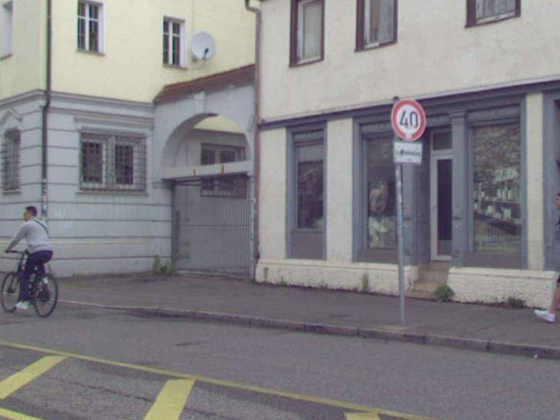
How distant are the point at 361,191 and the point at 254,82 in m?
4.14

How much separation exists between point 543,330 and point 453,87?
16.4 ft

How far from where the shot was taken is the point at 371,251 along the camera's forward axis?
50.5ft

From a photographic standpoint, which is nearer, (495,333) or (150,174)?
(495,333)

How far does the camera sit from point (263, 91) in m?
17.6

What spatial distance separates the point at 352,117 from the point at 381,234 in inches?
93.1

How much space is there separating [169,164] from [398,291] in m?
8.95

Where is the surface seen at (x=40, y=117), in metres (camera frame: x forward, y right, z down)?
(19.20, -5.92, -2.22)

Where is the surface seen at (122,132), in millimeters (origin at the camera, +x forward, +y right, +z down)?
(20590, -4196, -2000)

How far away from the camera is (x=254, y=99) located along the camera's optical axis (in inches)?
708

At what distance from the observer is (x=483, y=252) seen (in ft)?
44.2

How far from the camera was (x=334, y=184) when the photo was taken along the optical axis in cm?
1589

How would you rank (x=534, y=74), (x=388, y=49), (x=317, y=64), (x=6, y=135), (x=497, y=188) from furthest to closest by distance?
(x=6, y=135) > (x=317, y=64) > (x=388, y=49) > (x=497, y=188) > (x=534, y=74)

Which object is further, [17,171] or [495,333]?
[17,171]

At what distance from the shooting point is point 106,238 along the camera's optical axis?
799 inches

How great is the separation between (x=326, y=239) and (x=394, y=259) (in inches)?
74.5

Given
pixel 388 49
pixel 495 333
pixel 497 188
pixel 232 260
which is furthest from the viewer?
pixel 232 260

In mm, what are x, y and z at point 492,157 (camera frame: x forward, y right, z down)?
(13437, 3725, -908)

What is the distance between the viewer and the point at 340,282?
15.5 metres

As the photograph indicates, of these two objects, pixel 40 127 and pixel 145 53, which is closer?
pixel 40 127

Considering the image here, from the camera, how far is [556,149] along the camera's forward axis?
486 inches

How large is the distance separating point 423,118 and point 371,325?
3.02 meters

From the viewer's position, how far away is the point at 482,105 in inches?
523
